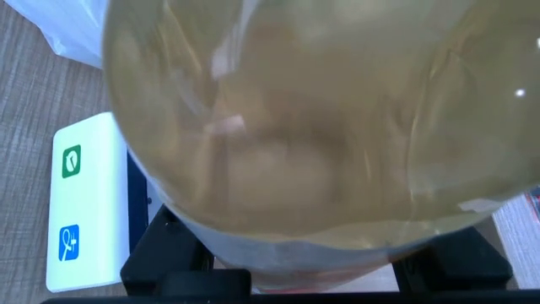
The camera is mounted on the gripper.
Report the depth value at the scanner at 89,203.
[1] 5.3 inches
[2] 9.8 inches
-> 1
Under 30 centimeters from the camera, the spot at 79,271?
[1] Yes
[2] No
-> 1
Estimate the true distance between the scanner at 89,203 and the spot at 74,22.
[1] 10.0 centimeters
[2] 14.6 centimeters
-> 1
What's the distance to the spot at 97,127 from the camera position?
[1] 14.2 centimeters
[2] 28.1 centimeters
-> 1
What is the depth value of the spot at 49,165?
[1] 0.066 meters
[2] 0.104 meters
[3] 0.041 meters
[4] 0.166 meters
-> 4
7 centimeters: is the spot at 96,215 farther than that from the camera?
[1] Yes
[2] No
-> 1
